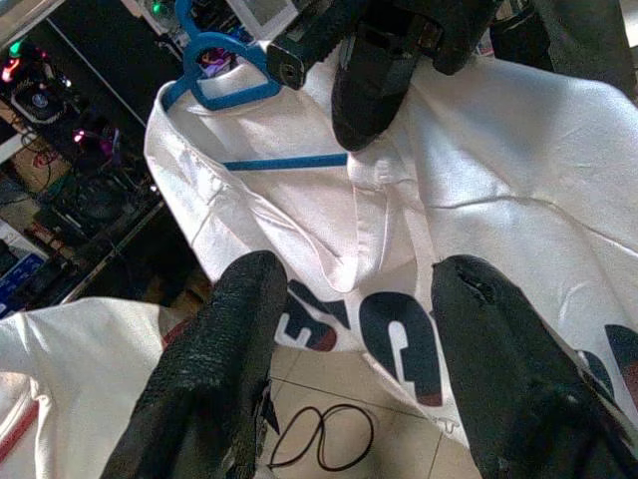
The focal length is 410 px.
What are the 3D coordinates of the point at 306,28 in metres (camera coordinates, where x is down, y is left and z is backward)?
(-0.081, 0.007, -0.157)

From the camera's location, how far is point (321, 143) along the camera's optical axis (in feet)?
0.858

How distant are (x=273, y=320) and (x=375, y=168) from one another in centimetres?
16.6

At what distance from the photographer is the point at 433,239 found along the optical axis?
25.4 cm

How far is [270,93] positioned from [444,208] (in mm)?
124

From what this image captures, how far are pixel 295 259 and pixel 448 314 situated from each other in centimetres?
25.3

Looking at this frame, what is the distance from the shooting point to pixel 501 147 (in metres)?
0.207

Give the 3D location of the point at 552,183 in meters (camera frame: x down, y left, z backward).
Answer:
(-0.028, -0.116, -0.207)

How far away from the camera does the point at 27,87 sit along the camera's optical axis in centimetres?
99.7

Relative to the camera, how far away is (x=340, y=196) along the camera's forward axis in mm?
288

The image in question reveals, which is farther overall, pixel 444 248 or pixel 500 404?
pixel 444 248

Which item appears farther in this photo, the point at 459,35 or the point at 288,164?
the point at 288,164

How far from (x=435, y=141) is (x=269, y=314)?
165 mm

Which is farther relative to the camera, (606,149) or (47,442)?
(47,442)

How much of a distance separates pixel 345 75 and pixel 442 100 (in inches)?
2.01

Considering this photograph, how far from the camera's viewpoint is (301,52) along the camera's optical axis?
15.3 cm

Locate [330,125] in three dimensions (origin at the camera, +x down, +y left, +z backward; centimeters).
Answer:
(-6.7, -0.4, -24.3)

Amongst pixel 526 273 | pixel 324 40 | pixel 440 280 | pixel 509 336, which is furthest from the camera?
pixel 526 273

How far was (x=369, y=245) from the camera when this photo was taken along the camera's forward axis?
0.284 metres

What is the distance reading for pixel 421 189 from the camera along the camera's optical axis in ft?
0.766

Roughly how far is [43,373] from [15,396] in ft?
0.078

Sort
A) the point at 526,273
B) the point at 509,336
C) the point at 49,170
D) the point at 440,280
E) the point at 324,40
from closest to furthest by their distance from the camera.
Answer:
the point at 509,336 → the point at 440,280 → the point at 324,40 → the point at 526,273 → the point at 49,170

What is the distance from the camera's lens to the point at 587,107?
0.598ft
